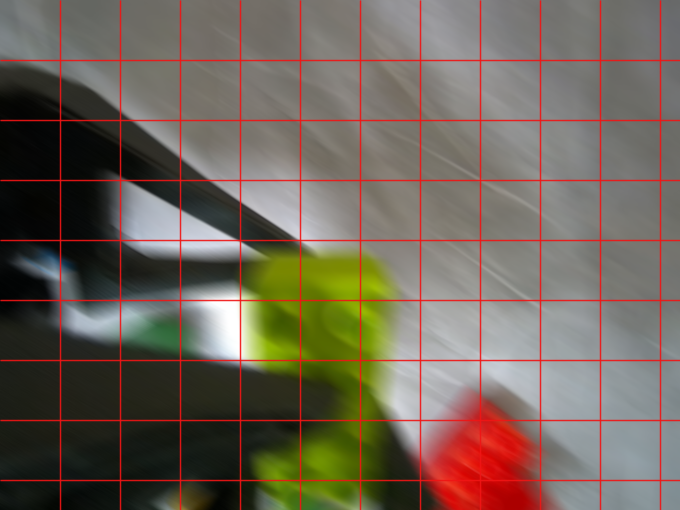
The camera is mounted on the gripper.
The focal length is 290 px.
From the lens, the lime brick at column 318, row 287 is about 66mm away.
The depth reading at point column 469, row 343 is 178mm.
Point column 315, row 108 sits 157mm from the camera.
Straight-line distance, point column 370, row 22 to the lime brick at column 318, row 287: 148mm.
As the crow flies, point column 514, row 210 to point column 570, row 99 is 57mm.
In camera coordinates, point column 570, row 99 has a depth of 156mm.
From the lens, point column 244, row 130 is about 159mm away.
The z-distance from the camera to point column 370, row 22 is 150mm.
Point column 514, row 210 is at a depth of 165mm.
